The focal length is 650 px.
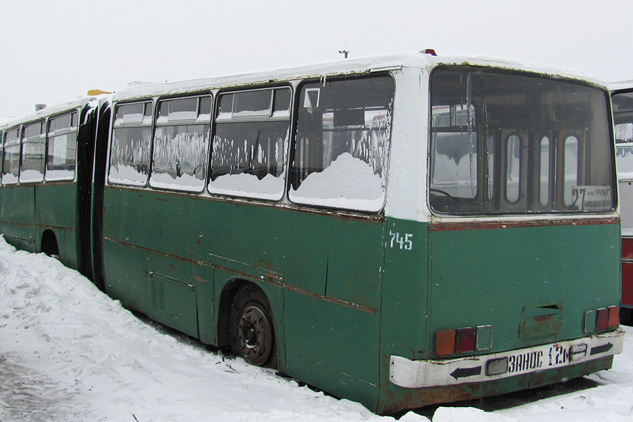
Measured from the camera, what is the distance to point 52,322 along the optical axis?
740cm

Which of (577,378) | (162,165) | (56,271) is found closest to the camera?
(577,378)

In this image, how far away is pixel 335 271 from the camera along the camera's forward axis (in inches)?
200

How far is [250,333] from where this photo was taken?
6.38 m

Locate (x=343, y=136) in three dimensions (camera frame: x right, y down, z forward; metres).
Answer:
(0.21, -0.58, 5.06)

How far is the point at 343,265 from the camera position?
16.4ft

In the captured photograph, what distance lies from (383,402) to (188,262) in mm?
3162

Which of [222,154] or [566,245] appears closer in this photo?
[566,245]

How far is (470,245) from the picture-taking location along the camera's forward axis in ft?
15.1

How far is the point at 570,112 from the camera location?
17.5ft

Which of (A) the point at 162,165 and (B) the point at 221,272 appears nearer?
(B) the point at 221,272

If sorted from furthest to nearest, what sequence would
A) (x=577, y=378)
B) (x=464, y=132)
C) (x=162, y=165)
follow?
(x=162, y=165) > (x=577, y=378) > (x=464, y=132)

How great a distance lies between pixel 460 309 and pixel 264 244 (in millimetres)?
2025

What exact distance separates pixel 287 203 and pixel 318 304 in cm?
93

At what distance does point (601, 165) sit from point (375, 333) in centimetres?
251

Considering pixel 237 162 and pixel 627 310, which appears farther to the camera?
pixel 627 310

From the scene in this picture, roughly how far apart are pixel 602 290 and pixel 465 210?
170 centimetres

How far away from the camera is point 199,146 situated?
22.9ft

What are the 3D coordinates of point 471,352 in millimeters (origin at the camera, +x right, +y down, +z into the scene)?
(1100, 1006, 4620)

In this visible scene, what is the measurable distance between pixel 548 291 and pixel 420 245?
1300 millimetres

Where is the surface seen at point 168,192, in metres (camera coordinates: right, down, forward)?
(-1.73, -0.21, 7.51)

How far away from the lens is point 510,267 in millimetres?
4803

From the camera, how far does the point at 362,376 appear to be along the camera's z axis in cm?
488
